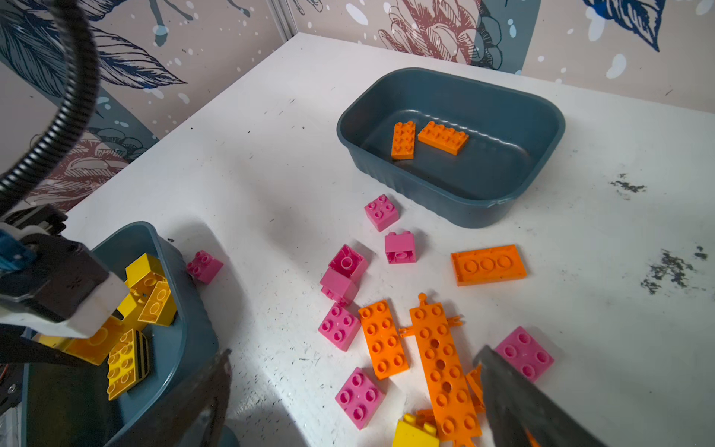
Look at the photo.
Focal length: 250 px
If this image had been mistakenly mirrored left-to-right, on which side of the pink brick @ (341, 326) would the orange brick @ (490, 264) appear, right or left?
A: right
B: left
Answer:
B
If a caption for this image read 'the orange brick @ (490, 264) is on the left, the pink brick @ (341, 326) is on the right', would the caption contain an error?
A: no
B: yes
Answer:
B
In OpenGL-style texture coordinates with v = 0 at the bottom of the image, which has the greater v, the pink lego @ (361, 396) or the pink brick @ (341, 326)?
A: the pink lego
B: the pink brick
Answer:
B
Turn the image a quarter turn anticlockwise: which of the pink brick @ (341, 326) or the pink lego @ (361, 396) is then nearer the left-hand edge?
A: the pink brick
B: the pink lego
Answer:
A
